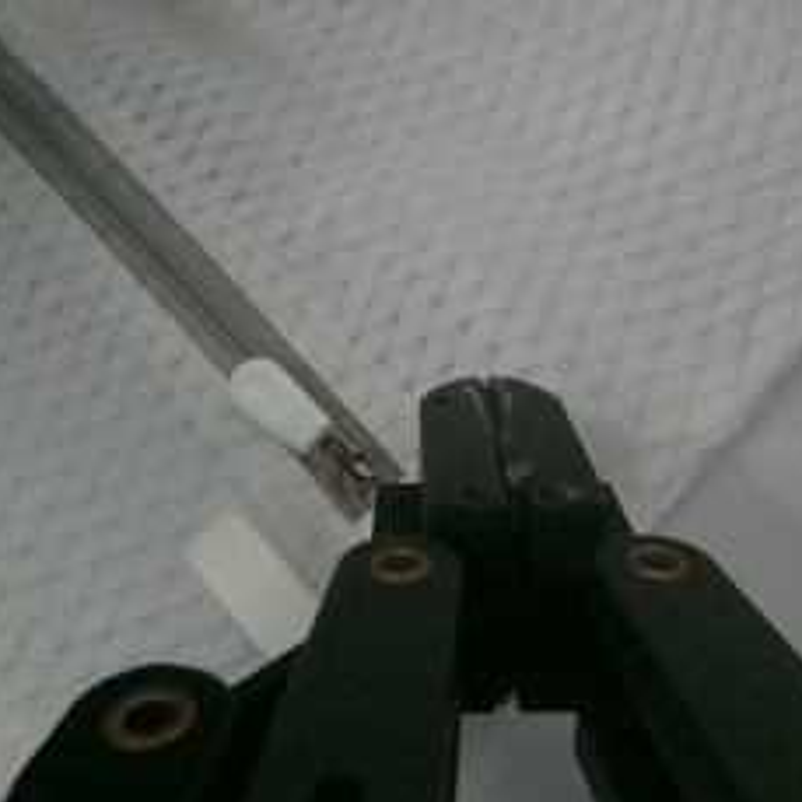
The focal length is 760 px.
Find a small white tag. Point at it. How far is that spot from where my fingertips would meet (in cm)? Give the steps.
Where the fingertips would meet: at (499, 478), depth ≈ 11.2 cm
Small white tag: at (257, 586), depth ≈ 10.8 cm
Ahead = object depth - fingertip depth = 10.8 - 11.2 = -0.4 cm
Right of the fingertips ≈ -3.5 cm
Down from the fingertips ≈ 1.5 cm
Straight-line distance = √(ahead² + right² + down²) = √((-0.4)² + (-3.5)² + 1.5²) = 3.8 cm
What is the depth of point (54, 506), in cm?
13.8
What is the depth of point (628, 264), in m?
0.136
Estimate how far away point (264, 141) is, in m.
0.166
